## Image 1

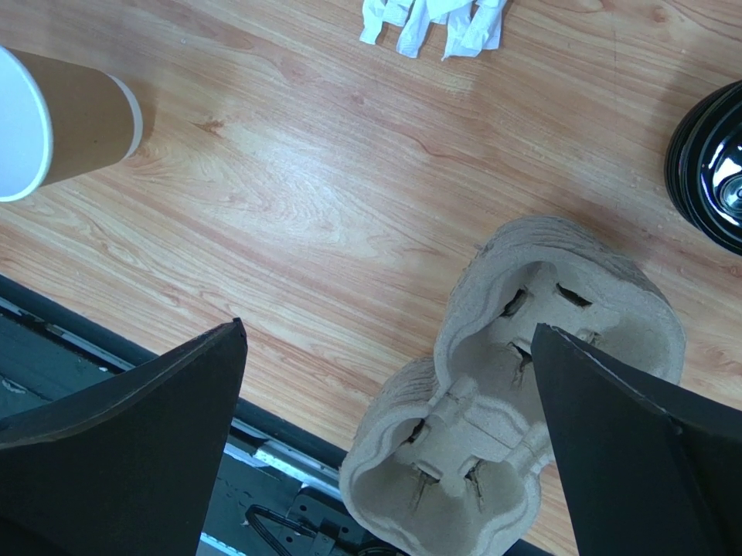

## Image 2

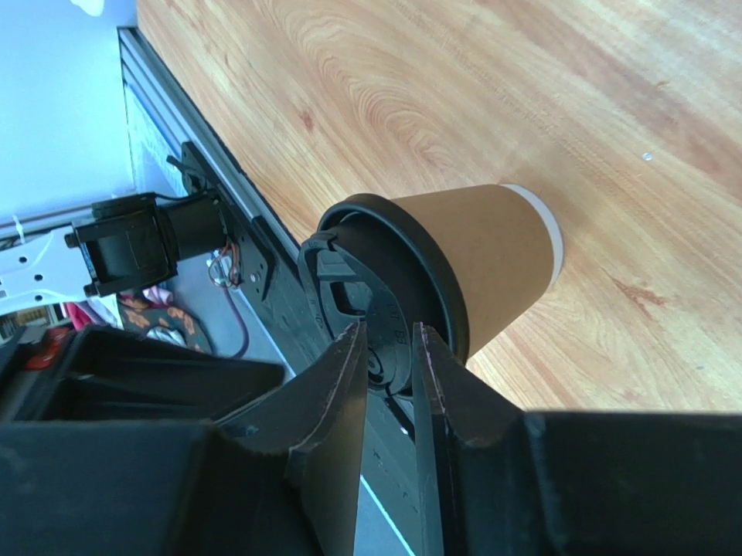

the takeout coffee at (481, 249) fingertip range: 7cm.
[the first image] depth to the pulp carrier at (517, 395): 27cm.
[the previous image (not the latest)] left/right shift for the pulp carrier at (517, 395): 7cm right.
